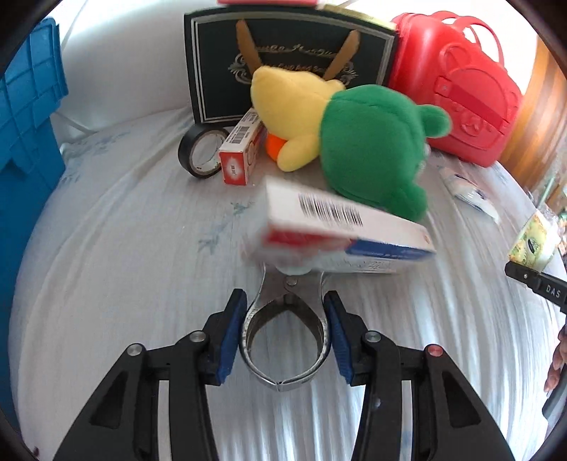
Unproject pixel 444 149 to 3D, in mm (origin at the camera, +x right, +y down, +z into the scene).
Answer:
(277, -157, 273)

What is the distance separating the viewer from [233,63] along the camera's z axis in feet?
0.64

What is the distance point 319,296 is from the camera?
0.11m

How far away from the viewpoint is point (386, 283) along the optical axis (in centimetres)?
15.4

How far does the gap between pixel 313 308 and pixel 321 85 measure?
0.18 metres

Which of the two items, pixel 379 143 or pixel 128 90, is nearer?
pixel 379 143

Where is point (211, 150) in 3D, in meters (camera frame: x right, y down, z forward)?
(-0.069, -0.087, 0.190)

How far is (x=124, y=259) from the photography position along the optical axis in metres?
0.15

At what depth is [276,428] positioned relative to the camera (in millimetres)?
96

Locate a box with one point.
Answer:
[337, 231]

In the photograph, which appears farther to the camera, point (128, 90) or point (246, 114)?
point (128, 90)

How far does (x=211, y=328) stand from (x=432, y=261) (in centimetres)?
18.9

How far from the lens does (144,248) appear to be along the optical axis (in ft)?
0.52

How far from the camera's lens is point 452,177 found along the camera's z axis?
229 millimetres

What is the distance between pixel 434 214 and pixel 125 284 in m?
0.31

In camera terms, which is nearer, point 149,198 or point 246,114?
point 149,198

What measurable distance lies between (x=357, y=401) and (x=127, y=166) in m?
0.34

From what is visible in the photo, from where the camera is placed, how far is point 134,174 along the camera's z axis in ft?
0.69
